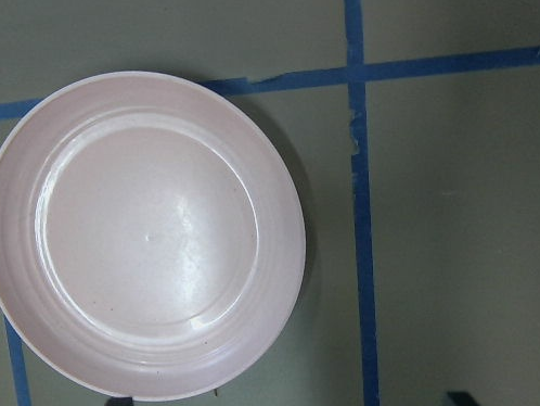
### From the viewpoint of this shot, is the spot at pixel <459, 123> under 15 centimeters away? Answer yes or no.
no

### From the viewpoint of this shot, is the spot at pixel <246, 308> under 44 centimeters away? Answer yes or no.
yes

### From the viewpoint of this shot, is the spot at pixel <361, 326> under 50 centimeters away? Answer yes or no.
yes

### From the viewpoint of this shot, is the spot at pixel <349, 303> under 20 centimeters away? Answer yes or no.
no

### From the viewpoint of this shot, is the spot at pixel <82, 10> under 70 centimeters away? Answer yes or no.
yes

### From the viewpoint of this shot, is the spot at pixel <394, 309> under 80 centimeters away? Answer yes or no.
yes

